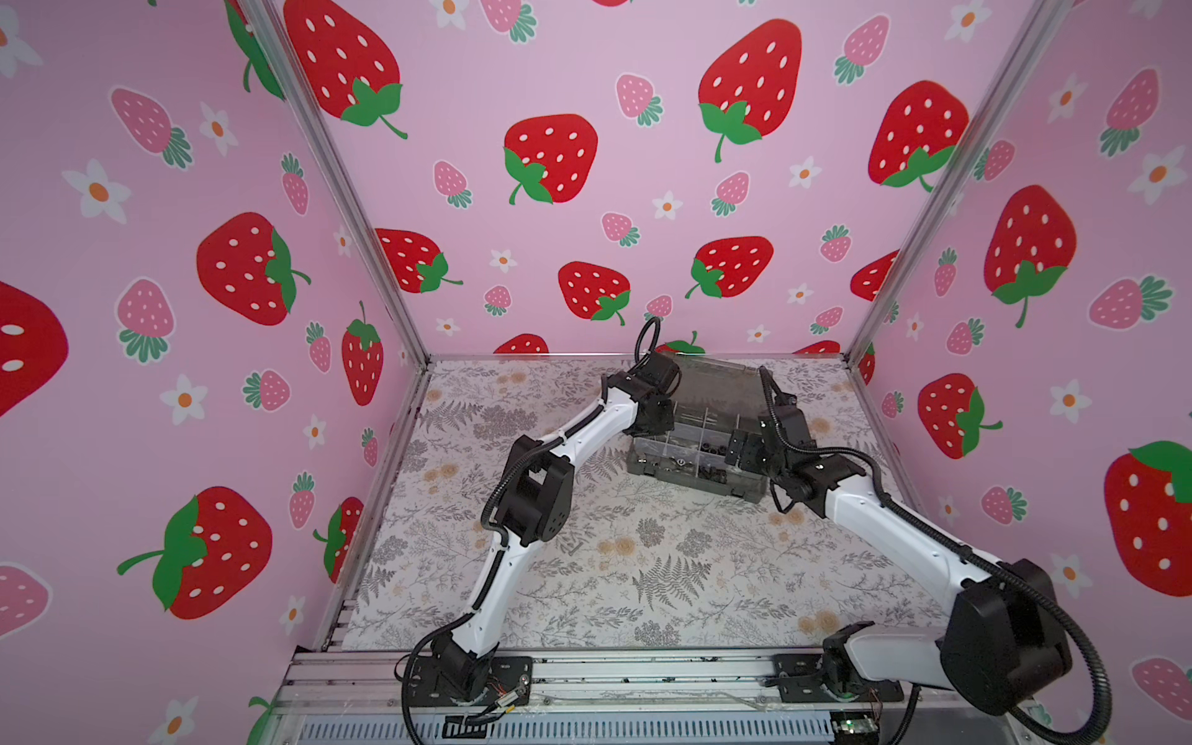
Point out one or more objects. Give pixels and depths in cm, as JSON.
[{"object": "aluminium base rail frame", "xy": [644, 698], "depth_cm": 74.4}]
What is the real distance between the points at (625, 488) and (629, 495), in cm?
1.8
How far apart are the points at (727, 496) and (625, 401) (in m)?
0.393
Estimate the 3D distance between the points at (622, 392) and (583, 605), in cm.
40.9
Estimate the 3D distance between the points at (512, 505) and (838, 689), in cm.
56.3
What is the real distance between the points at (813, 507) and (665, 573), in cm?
36.4
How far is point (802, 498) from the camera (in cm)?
61.6
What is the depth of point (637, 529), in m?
0.927
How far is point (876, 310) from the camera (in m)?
1.137
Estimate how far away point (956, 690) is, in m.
0.461
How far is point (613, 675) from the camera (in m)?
0.773
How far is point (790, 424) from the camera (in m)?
0.651
